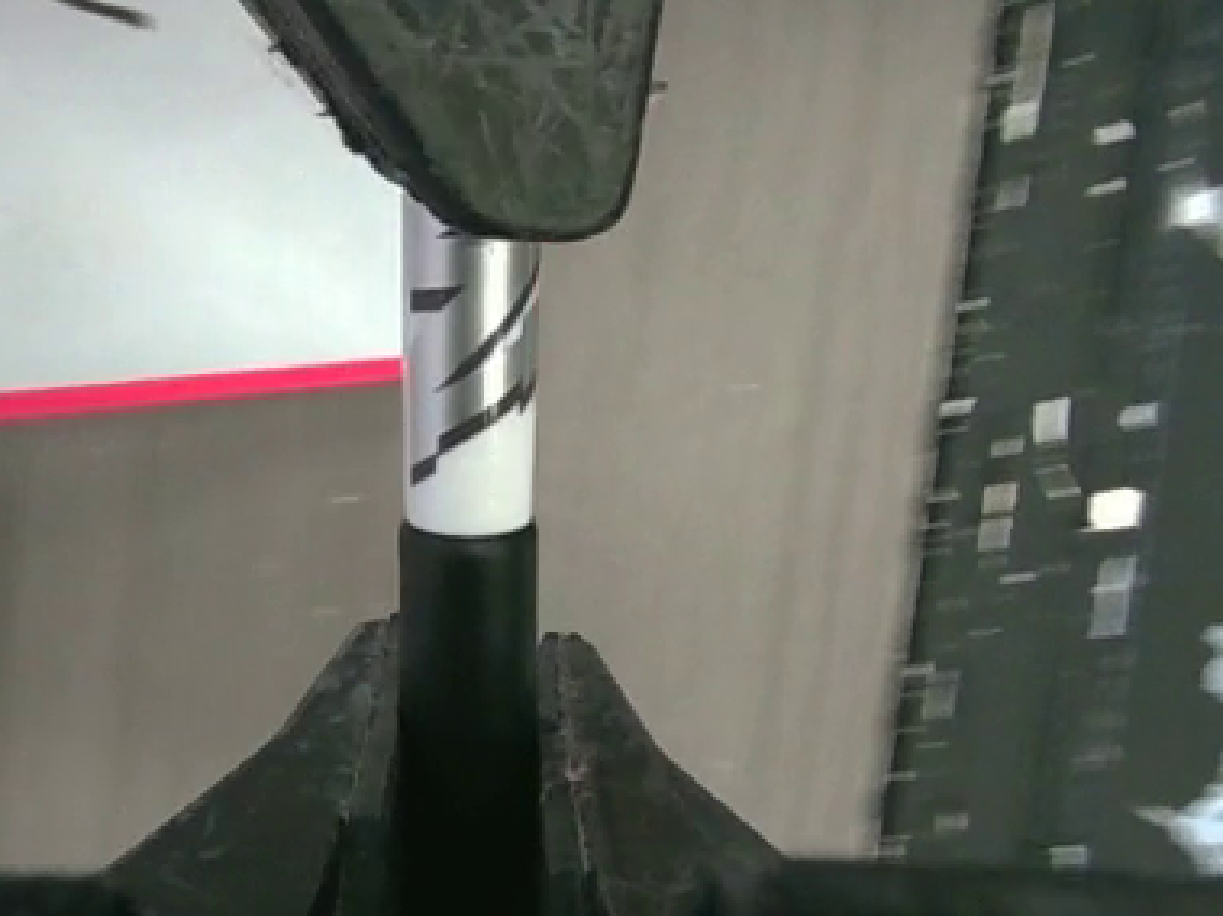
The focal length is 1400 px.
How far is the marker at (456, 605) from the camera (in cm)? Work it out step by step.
Real span ≈ 1.0 cm
Opposite edges: (400, 606), (532, 605)
Span in pixels = √((532 − 400)² + (606 − 605)²) = 132 px
Distance from the camera = focal length × real span / span in pixels = 1400 × 1.0 / 132 = 10.6 cm
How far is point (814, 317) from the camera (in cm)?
42.4
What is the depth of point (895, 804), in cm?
43.0
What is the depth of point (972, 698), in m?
0.429
